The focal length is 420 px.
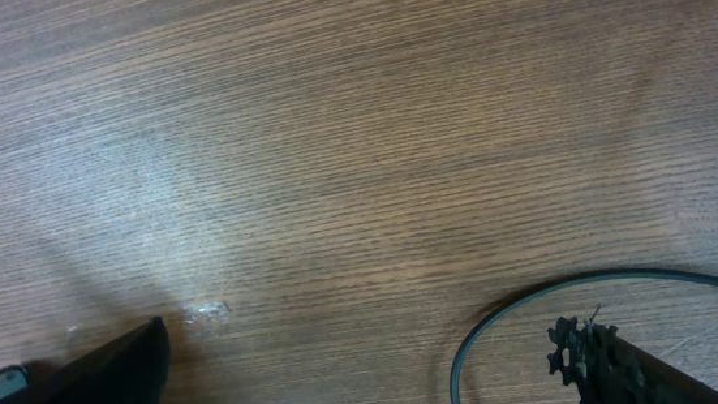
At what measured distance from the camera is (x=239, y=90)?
209 mm

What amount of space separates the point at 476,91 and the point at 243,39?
11.7cm

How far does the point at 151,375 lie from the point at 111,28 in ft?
0.655

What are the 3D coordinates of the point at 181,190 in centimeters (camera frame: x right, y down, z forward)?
(-8.8, -0.6, 21.4)

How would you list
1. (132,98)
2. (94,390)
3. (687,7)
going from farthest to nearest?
(132,98) → (687,7) → (94,390)

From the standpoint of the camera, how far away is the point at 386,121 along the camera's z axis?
0.200 metres

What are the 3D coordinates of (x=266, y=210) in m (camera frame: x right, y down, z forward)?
(-0.045, 0.004, 0.208)

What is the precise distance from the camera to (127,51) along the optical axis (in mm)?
218

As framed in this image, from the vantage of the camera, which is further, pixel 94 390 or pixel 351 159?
pixel 351 159

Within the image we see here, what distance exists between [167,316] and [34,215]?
90mm

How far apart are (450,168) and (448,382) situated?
100 mm

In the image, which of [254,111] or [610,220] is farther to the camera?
[254,111]

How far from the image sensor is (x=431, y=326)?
0.198m

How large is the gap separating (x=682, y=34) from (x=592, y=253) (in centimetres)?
10.6

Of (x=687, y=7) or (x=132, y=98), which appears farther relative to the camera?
(x=132, y=98)

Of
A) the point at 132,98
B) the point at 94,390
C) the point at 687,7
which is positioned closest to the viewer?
the point at 94,390

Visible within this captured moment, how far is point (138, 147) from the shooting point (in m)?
0.217

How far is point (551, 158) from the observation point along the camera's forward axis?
0.190 meters

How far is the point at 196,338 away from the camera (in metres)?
0.214

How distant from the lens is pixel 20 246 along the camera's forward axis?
8.92 inches

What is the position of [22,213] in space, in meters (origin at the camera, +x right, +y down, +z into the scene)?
(-0.177, 0.006, 0.226)

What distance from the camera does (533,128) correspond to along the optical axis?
19.1cm

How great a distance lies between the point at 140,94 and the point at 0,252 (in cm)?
11.3
